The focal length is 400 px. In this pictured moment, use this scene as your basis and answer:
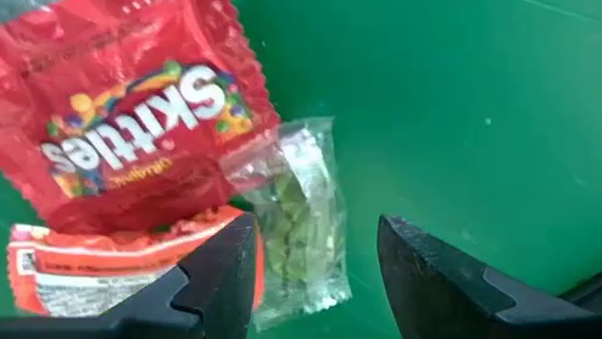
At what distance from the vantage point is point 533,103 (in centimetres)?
13.5

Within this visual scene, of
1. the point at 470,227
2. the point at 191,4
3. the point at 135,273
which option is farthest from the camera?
the point at 470,227

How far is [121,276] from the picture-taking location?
0.395 ft

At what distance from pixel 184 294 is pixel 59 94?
0.072 meters

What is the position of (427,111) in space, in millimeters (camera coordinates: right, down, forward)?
(41, -19, 132)

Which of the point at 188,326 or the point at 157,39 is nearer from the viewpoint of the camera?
the point at 188,326

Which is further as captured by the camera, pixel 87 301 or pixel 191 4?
pixel 87 301

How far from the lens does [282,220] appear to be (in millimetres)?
131

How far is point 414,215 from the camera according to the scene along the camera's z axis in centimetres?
14.7

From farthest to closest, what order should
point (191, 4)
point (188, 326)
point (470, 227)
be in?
point (470, 227) > point (191, 4) > point (188, 326)

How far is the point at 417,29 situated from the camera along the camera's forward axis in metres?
0.121

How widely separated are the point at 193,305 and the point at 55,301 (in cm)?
8.8

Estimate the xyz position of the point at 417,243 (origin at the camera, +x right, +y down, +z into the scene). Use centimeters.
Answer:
(2.5, 1.6, 8.5)

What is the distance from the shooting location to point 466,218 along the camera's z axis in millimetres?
150

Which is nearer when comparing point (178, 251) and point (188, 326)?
point (188, 326)

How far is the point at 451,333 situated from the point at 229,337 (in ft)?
0.134

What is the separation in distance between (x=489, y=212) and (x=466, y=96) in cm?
4.7

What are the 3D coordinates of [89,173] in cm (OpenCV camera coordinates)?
(-6.2, 0.1, 11.4)

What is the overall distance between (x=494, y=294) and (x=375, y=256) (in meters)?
0.089

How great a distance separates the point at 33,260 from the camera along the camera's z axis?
118 mm

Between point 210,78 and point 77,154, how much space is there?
0.144ft

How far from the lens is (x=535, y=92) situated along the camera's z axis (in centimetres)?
13.3

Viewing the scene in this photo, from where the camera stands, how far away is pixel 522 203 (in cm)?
15.0
